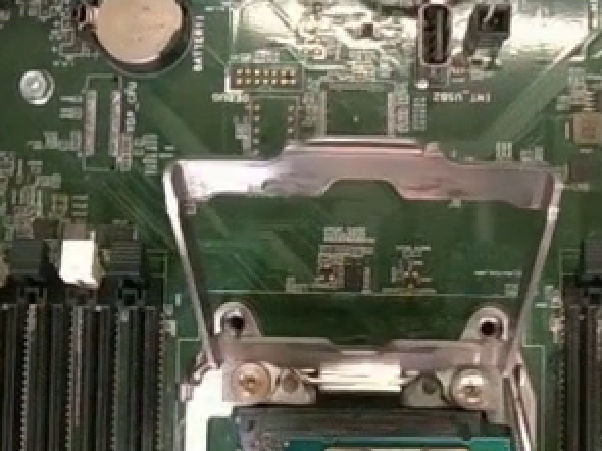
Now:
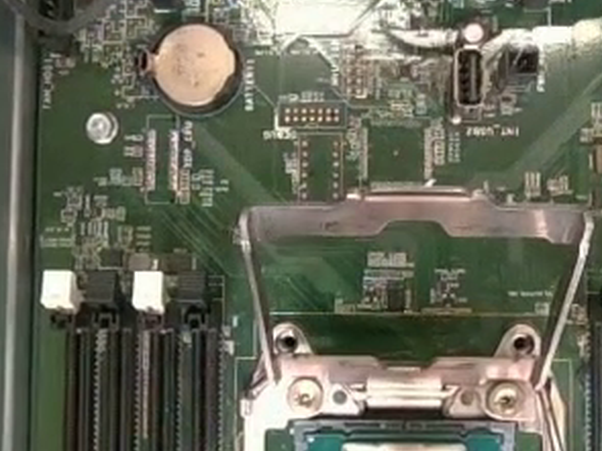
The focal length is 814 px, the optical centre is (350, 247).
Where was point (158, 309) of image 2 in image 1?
[89, 282]
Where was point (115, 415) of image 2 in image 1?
[44, 400]
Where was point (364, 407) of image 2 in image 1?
[316, 394]
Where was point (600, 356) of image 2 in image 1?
[575, 341]
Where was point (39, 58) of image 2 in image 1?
out of view
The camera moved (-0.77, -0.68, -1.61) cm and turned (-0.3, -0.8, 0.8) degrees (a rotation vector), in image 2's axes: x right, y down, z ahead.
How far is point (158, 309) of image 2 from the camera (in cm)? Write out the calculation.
Match in image 1: (89, 282)
Lens distortion: small
Corrected for the turn = (89, 282) rotated by (0.3, 0.8, -0.8) degrees = (102, 281)
Parallax in x = 102 − 158 = -56 px
Pixels from centre = 102 − 350 = -248 px
Depth = (focal length × move right − pixels from centre × move ahead) ÷ parallax = (814 × (-0.77) − (-248) × (-1.61)) ÷ (-56) = (-626.78 − 399.28) ÷ (-56) = -1026.06 ÷ (-56) = 18.3 cm
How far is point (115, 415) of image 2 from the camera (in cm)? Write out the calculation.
Match in image 1: (44, 400)
Lens distortion: small
Corrected for the turn = (44, 400) rotated by (0.3, 0.8, -0.8) degrees = (59, 399)
Parallax in x = 59 − 115 = -56 px
Pixels from centre = 59 − 350 = -291 px
Depth = (focal length × move right − pixels from centre × move ahead) ÷ parallax = (814 × (-0.77) − (-291) × (-1.61)) ÷ (-56) = (-626.78 − 468.51) ÷ (-56) = -1095.29 ÷ (-56) = 19.6 cm
